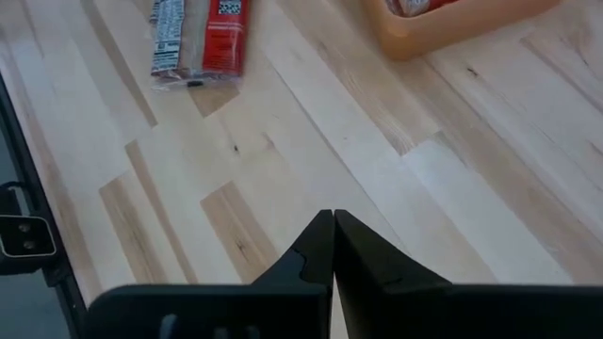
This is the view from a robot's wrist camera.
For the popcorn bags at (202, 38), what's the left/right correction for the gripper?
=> Left: 12.0 cm
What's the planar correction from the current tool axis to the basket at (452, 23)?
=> Right: 11.2 cm, up: 8.3 cm
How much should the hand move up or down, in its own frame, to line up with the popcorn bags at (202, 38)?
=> Up: 7.5 cm
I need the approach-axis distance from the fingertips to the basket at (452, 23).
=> ~18.2 cm
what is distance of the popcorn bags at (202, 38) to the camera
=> ~32.1 cm
